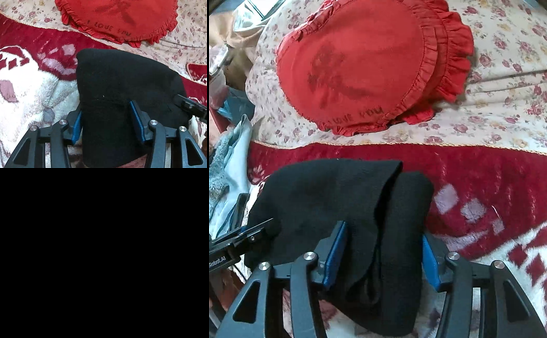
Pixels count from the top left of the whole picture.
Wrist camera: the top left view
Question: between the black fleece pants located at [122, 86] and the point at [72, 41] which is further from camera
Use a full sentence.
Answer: Between the black fleece pants located at [122, 86] and the point at [72, 41], the object deeper in the scene is the point at [72, 41].

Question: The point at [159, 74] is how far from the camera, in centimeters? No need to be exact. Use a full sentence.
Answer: The z-distance from the camera to the point at [159, 74] is 15 cm.

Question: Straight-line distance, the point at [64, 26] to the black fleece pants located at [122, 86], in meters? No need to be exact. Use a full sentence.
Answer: A string stretched from the point at [64, 26] to the black fleece pants located at [122, 86] would measure 0.30 m.

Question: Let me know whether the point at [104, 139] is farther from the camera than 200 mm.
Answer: No

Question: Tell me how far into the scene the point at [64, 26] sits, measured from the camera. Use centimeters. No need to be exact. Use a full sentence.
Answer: The point at [64, 26] sits 29 cm from the camera.

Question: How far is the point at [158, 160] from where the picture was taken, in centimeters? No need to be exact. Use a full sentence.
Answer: The camera sees the point at [158, 160] at a depth of 4 cm.

